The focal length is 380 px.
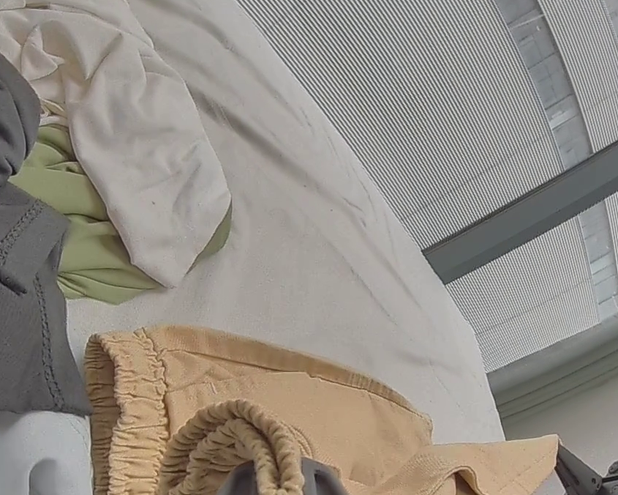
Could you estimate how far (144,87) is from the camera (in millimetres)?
226

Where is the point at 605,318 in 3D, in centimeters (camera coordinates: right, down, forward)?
(136.9, 30.7, 148.5)

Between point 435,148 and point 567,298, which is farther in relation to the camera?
point 567,298

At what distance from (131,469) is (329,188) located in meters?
0.546

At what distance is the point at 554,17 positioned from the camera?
3.280 ft

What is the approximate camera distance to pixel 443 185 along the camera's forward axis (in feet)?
4.404

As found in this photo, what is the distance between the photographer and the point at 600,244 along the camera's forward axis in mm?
1395

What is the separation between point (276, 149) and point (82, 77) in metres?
0.322

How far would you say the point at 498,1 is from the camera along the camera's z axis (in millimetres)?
987

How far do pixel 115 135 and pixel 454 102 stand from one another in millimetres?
1208

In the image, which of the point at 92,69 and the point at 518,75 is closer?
the point at 92,69

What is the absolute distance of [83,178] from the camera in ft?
0.572

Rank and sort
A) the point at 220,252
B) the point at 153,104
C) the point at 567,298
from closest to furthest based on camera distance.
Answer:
the point at 153,104 < the point at 220,252 < the point at 567,298

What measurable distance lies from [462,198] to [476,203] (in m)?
0.066

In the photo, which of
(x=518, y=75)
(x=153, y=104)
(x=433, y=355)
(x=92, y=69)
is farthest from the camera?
(x=518, y=75)

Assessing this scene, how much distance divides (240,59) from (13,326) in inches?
23.10

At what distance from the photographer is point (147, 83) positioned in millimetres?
230

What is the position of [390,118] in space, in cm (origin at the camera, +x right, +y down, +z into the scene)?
(26.8, -41.8, 119.6)

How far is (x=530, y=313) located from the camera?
1.579 meters

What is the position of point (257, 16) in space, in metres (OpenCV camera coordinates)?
(-0.137, -0.672, 1.002)

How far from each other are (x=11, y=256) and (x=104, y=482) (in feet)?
0.298

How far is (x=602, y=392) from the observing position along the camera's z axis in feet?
5.306
